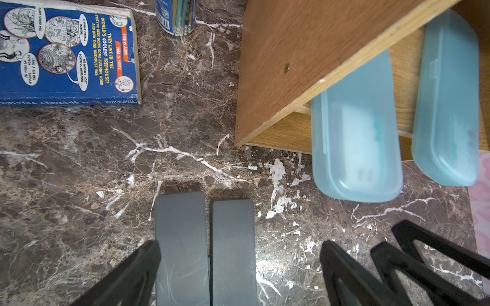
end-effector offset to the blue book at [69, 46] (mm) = 226 to the left, 104 up, 200 forward
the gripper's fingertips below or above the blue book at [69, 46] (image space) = below
